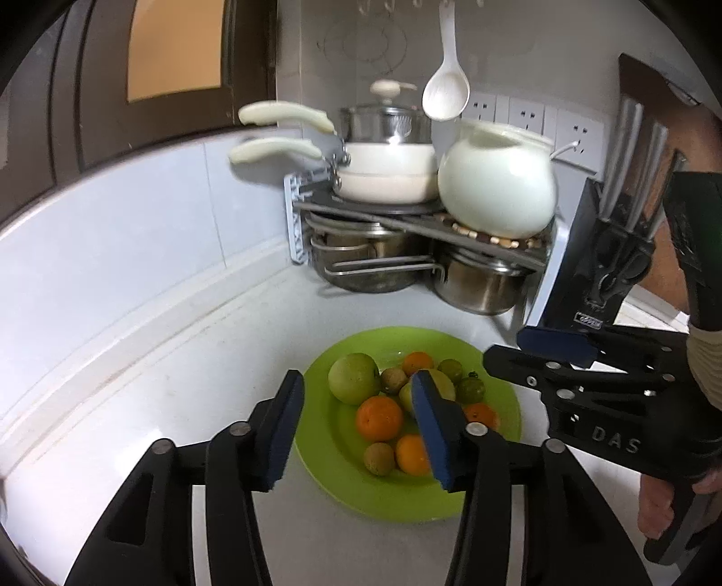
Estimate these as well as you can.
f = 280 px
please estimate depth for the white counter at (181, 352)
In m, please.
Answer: 0.312m or so.
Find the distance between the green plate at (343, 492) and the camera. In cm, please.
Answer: It's about 17.6cm away.
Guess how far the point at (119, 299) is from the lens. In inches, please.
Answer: The camera is 10.3in from the point at (119, 299).
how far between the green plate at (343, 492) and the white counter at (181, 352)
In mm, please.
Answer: Somewhere around 273mm.
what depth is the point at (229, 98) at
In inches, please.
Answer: About 12.8in from the camera.
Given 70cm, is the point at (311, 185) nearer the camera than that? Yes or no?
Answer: yes
